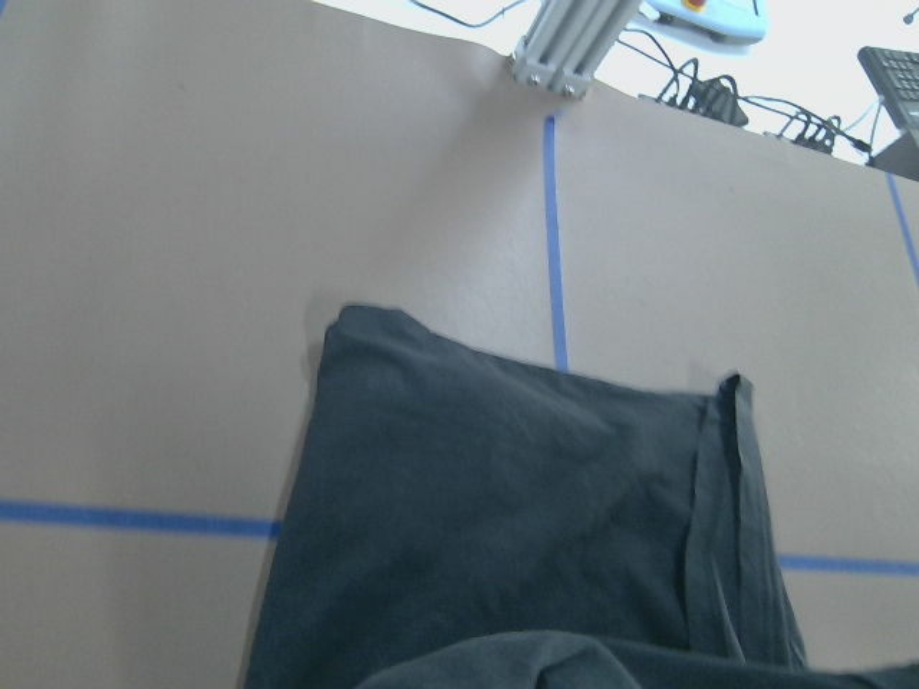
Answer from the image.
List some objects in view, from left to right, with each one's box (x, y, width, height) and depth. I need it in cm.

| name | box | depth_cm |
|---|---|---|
| dark gray cloth | [246, 306, 558, 383] | 39.3 |
| black keyboard | [857, 46, 62, 83] | 95.1 |

